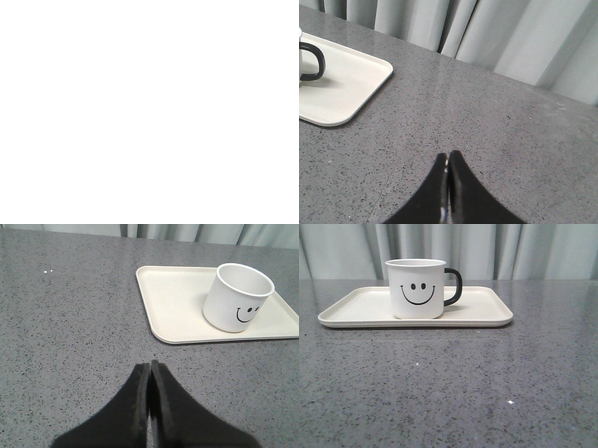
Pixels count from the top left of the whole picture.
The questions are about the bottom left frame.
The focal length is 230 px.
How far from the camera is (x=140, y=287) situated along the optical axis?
43.9cm

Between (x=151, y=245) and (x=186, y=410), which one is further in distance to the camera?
(x=151, y=245)

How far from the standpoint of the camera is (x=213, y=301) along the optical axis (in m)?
0.377

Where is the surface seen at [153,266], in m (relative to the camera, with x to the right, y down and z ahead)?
(0.008, -0.129, 0.501)

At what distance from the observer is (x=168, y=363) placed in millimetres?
336

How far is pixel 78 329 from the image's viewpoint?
355 mm

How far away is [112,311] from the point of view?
1.300 feet

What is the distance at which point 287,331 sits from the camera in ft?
1.409

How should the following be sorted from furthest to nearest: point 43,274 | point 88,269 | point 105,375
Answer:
point 88,269 > point 43,274 > point 105,375

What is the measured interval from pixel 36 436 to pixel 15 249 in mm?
405

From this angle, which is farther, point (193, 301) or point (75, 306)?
point (193, 301)

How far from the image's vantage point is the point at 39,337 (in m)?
0.331

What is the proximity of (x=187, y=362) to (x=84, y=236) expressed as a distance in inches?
16.59

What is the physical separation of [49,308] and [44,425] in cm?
19.4

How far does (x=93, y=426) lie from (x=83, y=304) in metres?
0.354

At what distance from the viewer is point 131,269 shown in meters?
0.503

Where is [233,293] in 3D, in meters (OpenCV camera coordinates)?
(0.123, -0.047, 0.340)
